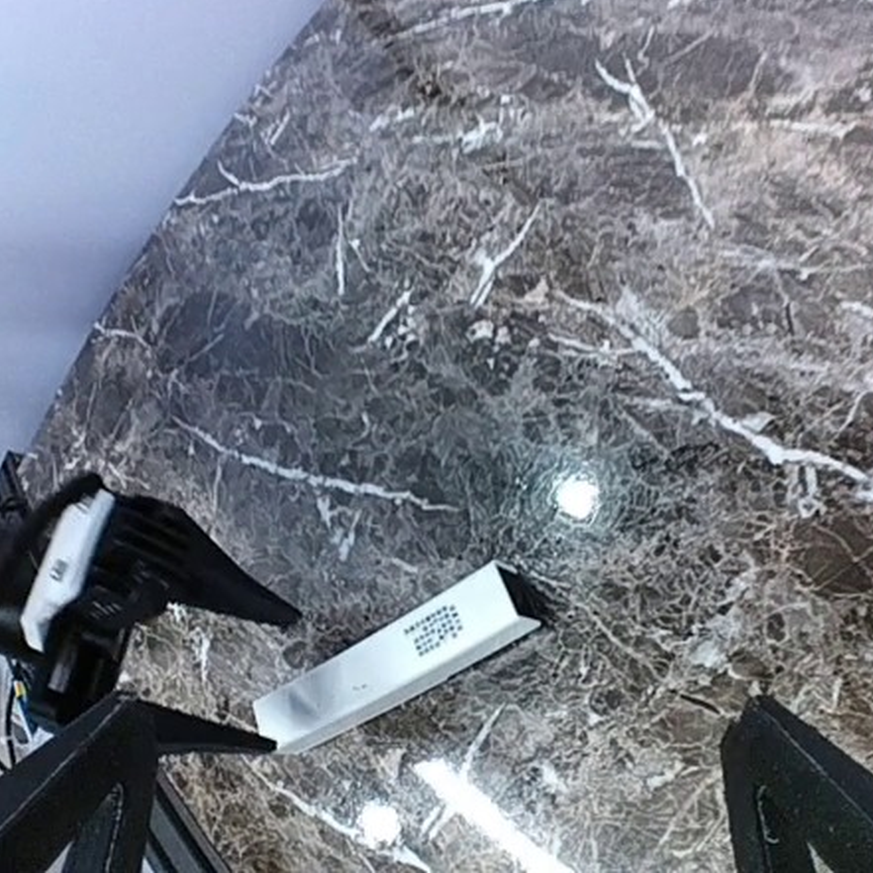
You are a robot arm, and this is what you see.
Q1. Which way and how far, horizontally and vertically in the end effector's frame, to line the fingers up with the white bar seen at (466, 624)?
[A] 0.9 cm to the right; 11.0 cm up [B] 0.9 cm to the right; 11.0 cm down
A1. B

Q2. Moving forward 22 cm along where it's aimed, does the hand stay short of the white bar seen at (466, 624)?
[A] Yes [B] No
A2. B

